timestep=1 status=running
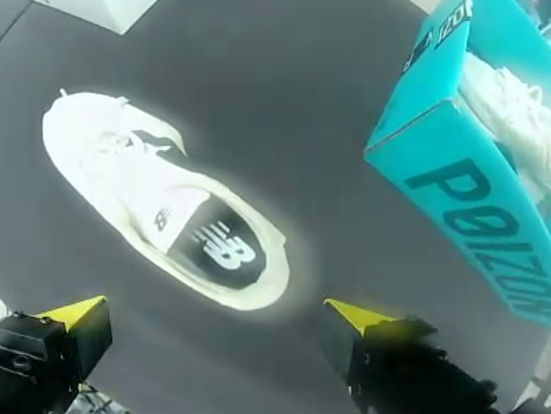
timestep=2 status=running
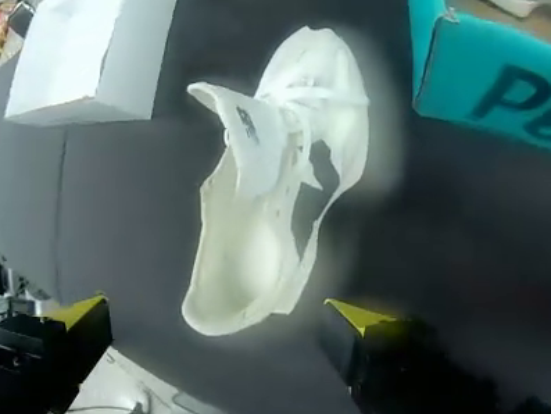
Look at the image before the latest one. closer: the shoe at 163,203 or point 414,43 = The shoe at 163,203
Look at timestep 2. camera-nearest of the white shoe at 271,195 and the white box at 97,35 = The white shoe
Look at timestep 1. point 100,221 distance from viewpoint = 271 mm
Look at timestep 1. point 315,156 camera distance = 309 mm
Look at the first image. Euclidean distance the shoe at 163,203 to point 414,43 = 401 mm
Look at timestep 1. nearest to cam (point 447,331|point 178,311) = Point 178,311
